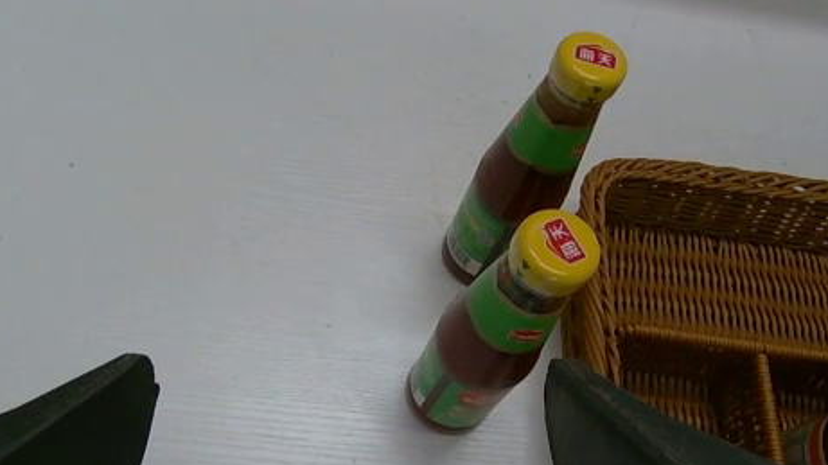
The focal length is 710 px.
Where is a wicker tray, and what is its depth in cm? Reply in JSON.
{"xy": [753, 304], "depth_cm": 48.5}
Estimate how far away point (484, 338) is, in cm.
31.6
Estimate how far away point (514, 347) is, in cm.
31.2
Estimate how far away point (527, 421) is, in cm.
43.6
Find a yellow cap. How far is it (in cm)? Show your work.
Pixel: (590, 63)
Edge pixels: (557, 51), (620, 83)
Apparent span = sqrt((620 - 557)^2 + (83 - 51)^2) = 71 px
Physical span: about 3.1 cm
Depth = focal length * physical span / apparent span = 710 * 3.1 / 71 = 31.0 cm
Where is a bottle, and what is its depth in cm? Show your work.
Pixel: (525, 171)
Edge pixels: (497, 141), (572, 178)
Apparent span = sqrt((572 - 497)^2 + (178 - 141)^2) = 84 px
Physical span: about 4.4 cm
Depth = focal length * physical span / apparent span = 710 * 4.4 / 84 = 37.2 cm
